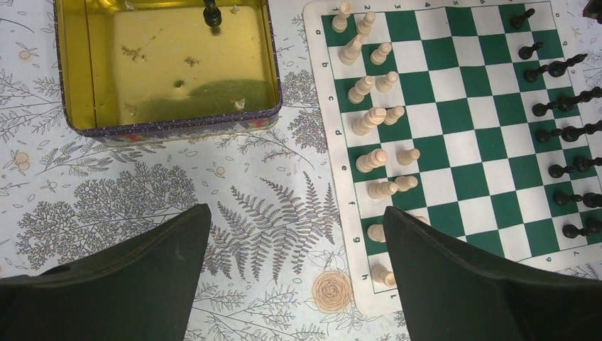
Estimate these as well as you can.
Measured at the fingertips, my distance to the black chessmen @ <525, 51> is 37.3 centimetres.
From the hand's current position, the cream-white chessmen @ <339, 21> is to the right.
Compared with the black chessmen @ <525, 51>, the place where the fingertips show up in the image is lower.
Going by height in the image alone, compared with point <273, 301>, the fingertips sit higher.
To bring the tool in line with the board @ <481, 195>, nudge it right.
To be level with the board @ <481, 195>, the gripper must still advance 11.3 centimetres.
